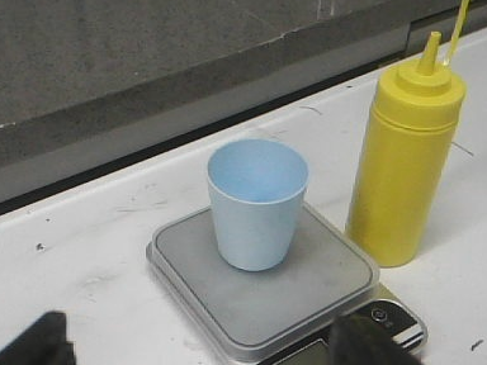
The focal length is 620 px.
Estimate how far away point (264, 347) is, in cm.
43.6
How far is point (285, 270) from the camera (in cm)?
48.6
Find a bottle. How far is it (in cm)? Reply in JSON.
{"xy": [420, 96], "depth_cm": 43.4}
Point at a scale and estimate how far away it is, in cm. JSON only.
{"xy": [265, 320], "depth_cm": 45.2}
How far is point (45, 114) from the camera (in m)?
0.55
